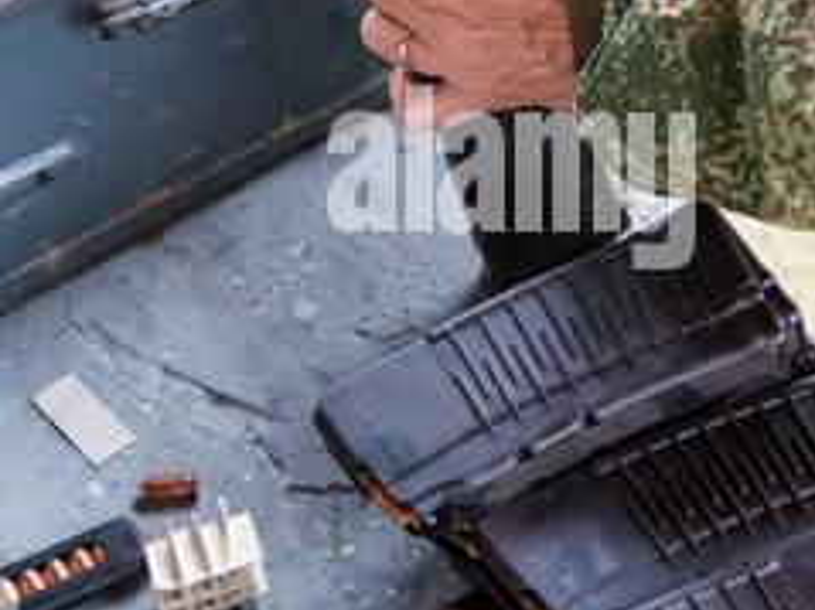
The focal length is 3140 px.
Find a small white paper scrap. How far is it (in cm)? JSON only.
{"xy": [83, 420], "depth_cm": 122.8}
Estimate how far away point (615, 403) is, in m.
1.133
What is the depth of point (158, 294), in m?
1.283
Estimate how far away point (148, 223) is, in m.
1.297
